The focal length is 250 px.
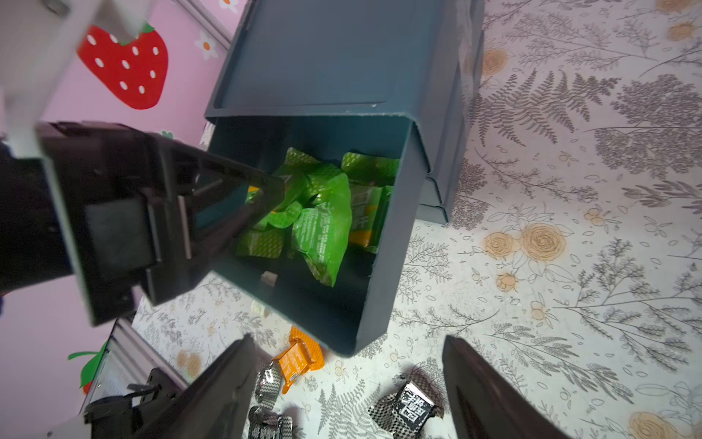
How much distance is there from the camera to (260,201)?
0.138m

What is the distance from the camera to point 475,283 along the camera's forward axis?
0.289m

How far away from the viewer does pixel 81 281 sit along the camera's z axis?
0.082 metres

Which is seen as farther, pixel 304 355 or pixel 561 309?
pixel 304 355

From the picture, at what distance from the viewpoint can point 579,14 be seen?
1.012ft

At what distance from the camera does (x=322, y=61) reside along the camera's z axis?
16.8cm

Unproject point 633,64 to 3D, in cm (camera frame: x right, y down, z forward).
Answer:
(31.7, -15.5, 27.1)

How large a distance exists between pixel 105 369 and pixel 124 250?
75.8 cm

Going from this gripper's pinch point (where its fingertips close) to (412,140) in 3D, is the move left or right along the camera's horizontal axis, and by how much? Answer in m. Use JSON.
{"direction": "right", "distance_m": 0.036}

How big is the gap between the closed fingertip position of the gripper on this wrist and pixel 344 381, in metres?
0.282

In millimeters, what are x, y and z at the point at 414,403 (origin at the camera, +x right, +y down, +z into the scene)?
(76, 194, 272)

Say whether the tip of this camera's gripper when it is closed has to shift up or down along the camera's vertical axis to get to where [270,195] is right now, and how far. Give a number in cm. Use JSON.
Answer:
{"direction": "up", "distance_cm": 6.1}

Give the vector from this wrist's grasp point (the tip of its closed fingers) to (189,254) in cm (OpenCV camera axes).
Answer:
(-6.2, -3.6, 0.2)

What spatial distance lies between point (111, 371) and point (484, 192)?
0.837 metres

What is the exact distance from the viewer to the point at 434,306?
302 mm

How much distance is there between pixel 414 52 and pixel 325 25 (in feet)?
0.264

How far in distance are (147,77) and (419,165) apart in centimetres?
71.7

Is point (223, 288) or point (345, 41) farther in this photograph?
point (223, 288)

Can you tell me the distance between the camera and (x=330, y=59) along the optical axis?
0.542 ft

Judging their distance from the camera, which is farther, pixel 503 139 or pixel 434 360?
pixel 503 139

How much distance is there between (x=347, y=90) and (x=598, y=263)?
29.2cm

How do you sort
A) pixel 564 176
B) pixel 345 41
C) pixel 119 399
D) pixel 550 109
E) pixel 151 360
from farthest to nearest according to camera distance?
pixel 151 360 > pixel 119 399 > pixel 550 109 > pixel 564 176 > pixel 345 41

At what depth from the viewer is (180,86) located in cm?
63.7

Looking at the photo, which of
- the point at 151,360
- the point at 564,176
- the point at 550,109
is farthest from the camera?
the point at 151,360

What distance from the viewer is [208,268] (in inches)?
4.18

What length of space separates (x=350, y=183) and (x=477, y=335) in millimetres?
221

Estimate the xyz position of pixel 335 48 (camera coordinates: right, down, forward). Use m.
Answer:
(-0.007, -0.104, 0.166)
